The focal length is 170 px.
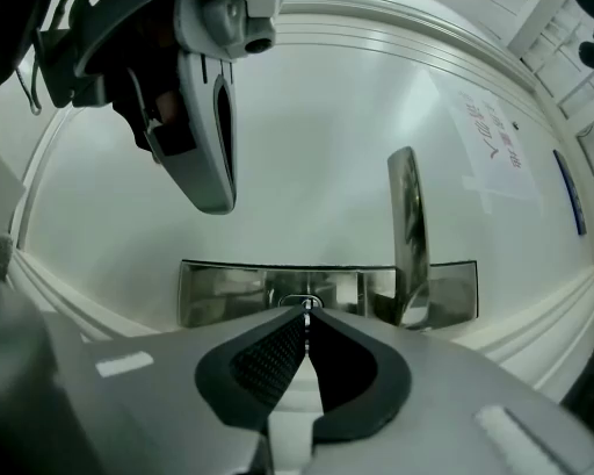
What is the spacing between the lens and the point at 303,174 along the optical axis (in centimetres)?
18.6

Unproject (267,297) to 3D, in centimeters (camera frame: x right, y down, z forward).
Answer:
(-2.8, 5.6, 16.0)

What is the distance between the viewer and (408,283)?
0.099 meters

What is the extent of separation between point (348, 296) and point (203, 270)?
5.71 inches

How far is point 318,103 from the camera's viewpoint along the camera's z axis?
0.203m

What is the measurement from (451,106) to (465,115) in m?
0.033

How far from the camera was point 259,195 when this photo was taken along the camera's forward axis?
7.28 inches

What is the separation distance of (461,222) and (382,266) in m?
0.126

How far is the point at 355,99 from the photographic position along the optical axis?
201mm

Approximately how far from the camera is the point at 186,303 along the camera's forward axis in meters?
0.166

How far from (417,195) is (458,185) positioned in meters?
0.156

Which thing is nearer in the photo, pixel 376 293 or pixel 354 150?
pixel 376 293

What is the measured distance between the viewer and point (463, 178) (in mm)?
171

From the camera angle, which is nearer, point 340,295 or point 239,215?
point 340,295

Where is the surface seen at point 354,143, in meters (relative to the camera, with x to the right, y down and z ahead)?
(0.070, -0.116, 0.189)

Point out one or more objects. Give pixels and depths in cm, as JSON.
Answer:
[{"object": "lever handle", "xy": [407, 224], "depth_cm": 10.5}, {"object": "brushed metal lock plate", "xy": [224, 290], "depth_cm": 16.5}]

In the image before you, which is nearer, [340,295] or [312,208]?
[340,295]

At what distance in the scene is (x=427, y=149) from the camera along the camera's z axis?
0.595 ft
